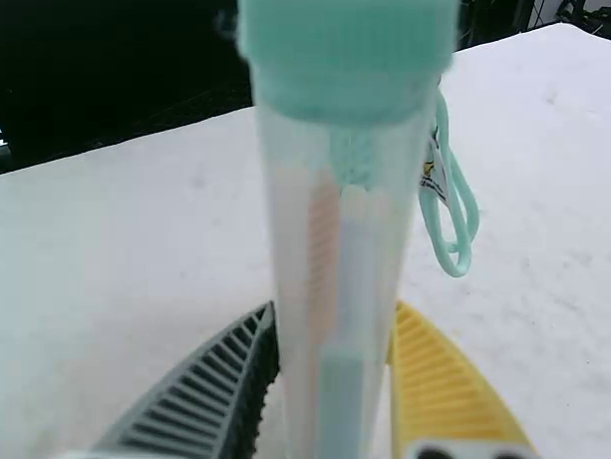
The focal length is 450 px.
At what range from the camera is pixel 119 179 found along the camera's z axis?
15.36 inches

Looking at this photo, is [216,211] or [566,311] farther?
[216,211]

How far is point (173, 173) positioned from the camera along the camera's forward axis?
394 millimetres

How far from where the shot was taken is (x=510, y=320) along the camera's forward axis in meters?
0.263

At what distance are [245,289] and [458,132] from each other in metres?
0.250

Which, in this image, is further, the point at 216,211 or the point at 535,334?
the point at 216,211

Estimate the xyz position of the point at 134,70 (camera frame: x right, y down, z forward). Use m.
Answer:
(-0.217, -0.201, 0.574)

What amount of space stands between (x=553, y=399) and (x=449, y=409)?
0.177 metres

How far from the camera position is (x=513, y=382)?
9.25 inches

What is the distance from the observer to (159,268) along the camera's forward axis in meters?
0.312

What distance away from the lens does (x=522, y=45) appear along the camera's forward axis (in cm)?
53.9

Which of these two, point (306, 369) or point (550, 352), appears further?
point (550, 352)

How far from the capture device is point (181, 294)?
29.4cm

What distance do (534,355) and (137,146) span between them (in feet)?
1.202

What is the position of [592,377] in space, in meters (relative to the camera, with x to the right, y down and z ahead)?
(0.150, 0.077, 0.234)

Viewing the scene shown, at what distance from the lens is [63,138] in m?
0.594

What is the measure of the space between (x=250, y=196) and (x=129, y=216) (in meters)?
0.096

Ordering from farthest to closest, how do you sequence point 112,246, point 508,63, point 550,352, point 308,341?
point 508,63
point 112,246
point 550,352
point 308,341

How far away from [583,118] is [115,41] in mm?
513

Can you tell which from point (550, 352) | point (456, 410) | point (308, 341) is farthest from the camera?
point (550, 352)

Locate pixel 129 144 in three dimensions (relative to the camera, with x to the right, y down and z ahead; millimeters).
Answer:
(-167, -81, 429)

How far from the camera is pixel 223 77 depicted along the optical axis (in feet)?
2.128

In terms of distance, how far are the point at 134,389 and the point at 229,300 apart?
0.074 metres
